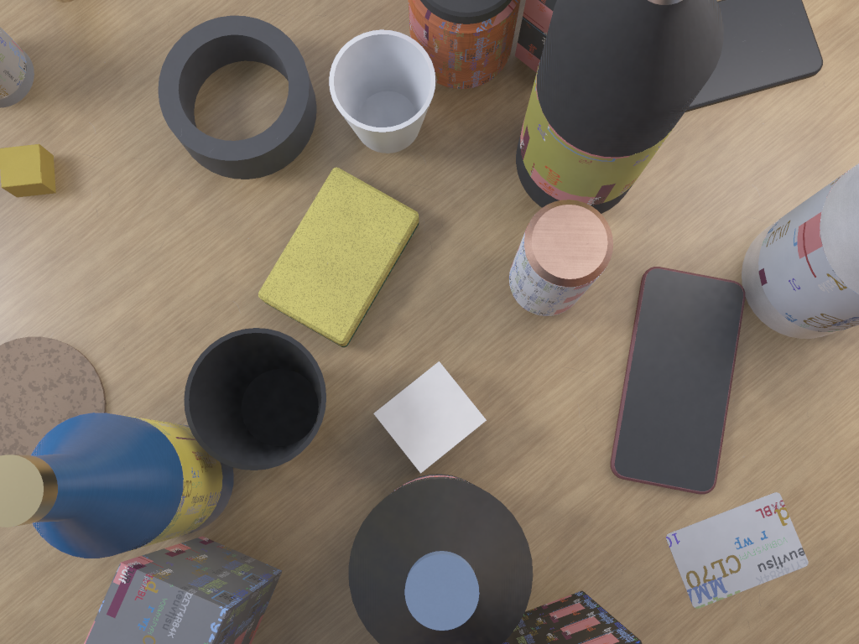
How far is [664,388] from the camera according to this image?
738mm

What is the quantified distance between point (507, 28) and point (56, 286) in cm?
36.6

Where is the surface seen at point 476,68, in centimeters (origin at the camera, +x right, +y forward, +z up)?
(3.2, 73.2, 17.6)

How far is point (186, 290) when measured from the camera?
0.756 meters

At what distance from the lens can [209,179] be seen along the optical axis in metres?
0.767

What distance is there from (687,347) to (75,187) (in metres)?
0.455

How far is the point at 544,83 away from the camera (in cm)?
58.2

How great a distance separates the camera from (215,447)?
644mm

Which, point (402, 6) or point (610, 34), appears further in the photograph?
point (402, 6)

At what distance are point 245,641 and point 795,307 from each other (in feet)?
1.364

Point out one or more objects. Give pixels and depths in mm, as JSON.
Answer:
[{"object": "card", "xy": [736, 550], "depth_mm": 730}, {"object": "block", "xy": [27, 170], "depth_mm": 739}]

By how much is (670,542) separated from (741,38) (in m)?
0.368

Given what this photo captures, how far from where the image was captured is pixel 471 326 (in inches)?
29.61

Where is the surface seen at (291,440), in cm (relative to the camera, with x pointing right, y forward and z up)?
(-9.7, 73.8, -8.3)

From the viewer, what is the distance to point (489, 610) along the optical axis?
0.465m

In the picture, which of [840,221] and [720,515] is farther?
[720,515]

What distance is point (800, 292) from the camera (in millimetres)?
658

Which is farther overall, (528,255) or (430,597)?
(528,255)
